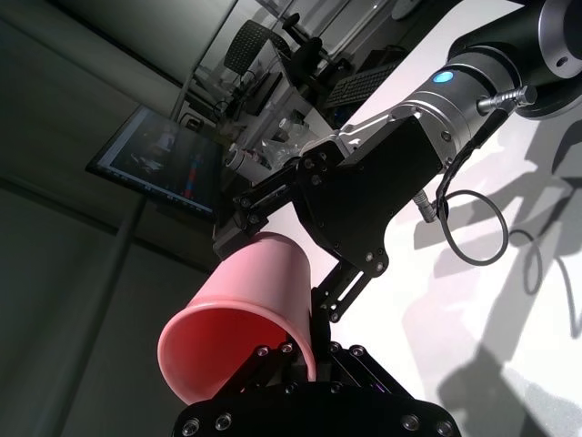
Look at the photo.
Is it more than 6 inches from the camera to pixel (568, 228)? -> yes
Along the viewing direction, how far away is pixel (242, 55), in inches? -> 111.1 inches
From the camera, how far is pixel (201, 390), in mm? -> 162 millimetres
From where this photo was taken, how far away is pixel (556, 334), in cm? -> 27.0 centimetres
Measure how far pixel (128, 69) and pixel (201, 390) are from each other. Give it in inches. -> 124.4 inches
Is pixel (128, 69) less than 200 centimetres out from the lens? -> no
